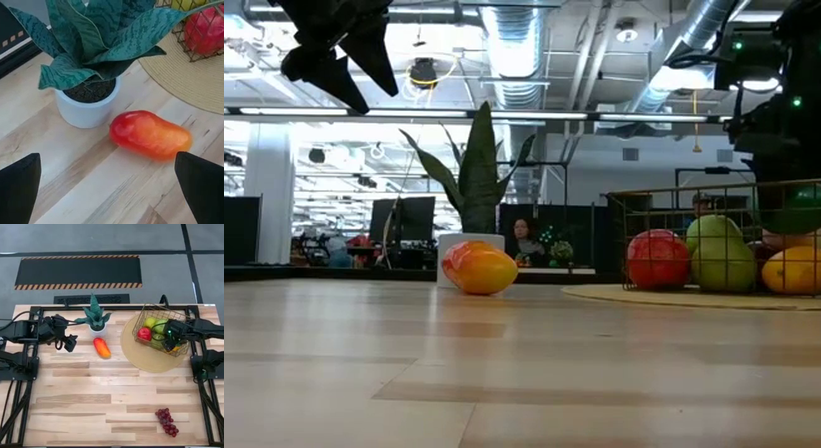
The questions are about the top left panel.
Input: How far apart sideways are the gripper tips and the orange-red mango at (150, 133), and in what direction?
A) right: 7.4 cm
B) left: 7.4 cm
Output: A
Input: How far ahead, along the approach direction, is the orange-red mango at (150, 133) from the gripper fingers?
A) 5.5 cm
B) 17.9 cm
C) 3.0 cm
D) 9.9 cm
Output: B
